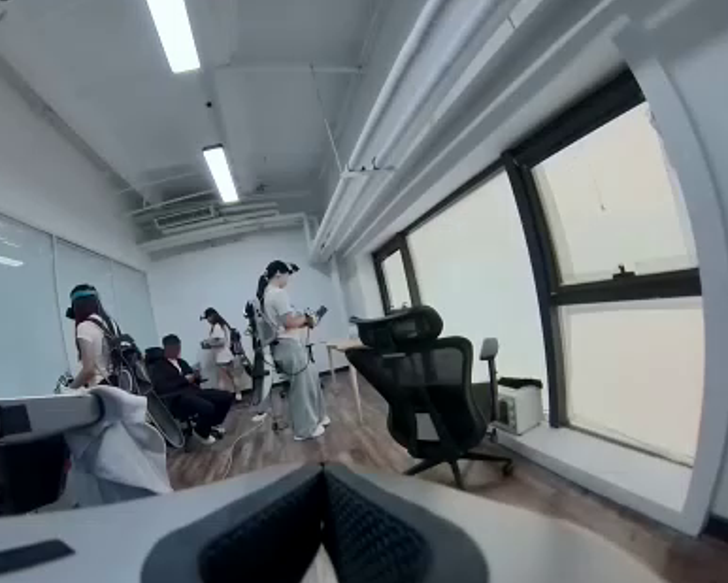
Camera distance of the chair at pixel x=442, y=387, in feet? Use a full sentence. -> Measured from the camera, the chair at pixel x=442, y=387 is 3.6 feet away.
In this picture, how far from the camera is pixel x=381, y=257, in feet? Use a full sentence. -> The picture puts pixel x=381, y=257 at a depth of 12.2 feet.
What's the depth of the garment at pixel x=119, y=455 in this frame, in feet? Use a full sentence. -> The garment at pixel x=119, y=455 is at a depth of 0.5 feet.
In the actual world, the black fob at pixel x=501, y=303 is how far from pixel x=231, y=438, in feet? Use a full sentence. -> I can't find the black fob in this picture.
